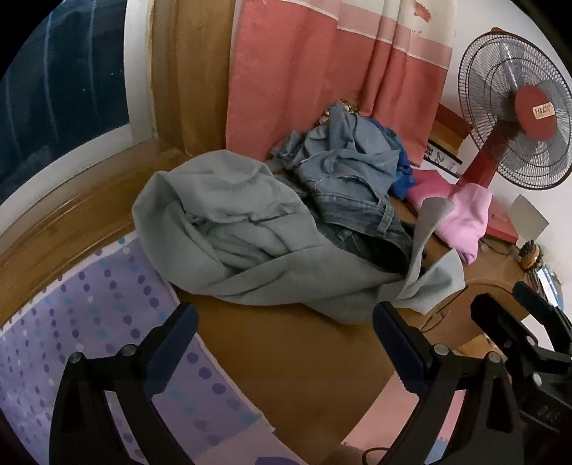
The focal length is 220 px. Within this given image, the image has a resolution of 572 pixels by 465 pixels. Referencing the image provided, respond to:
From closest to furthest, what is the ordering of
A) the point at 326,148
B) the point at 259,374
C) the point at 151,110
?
the point at 259,374
the point at 151,110
the point at 326,148

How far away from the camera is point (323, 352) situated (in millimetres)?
227

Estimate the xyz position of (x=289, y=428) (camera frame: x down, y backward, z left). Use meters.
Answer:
(0.193, -0.165, -0.005)

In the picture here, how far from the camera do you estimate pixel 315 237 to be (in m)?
0.256

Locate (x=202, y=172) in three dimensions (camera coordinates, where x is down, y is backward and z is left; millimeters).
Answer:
(-87, -260, 106)

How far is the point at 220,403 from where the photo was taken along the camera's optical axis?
175 millimetres

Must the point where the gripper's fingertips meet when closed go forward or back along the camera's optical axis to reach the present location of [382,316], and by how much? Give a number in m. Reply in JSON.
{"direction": "back", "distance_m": 0.042}

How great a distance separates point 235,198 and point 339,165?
0.197 m

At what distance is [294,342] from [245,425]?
4.44 inches

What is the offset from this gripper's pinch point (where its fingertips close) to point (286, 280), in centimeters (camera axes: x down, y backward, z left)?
(0.7, -10.1, -0.3)

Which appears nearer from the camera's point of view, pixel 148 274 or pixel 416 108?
pixel 148 274

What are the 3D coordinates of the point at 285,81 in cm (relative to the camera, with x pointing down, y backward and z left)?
(-28.2, -31.5, -0.2)

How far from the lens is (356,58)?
360mm

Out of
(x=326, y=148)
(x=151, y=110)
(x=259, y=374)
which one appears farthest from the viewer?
(x=326, y=148)

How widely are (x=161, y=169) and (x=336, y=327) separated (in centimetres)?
35.1

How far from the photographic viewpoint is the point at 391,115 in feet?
1.700

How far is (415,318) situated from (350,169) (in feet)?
0.834

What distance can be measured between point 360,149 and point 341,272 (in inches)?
11.21

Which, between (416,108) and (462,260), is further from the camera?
(416,108)

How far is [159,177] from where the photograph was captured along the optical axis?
240 millimetres

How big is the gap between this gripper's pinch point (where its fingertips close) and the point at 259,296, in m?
0.116

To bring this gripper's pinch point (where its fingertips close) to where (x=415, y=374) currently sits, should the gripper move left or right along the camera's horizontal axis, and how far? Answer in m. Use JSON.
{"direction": "right", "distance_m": 0.047}

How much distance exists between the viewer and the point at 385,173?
40.3 cm

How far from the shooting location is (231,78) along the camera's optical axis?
0.254 meters

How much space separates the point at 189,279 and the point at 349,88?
537mm

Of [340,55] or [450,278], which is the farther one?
[340,55]

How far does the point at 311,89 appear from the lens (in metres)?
0.370
